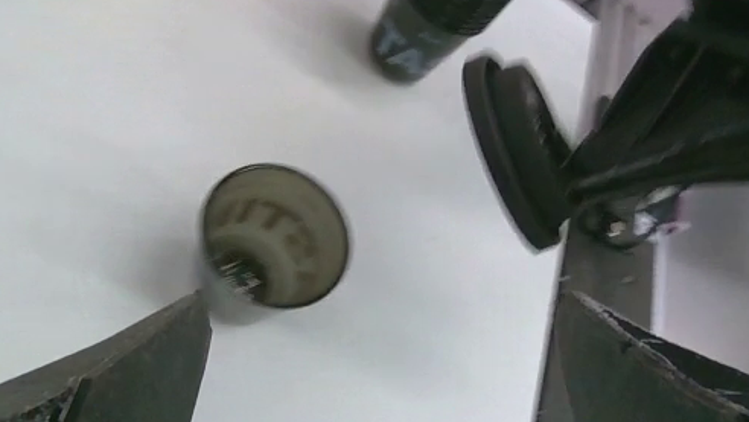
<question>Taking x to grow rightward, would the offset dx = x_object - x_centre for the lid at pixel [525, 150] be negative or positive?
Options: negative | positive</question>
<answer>positive</answer>
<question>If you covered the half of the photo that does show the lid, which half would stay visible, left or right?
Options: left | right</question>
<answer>left</answer>
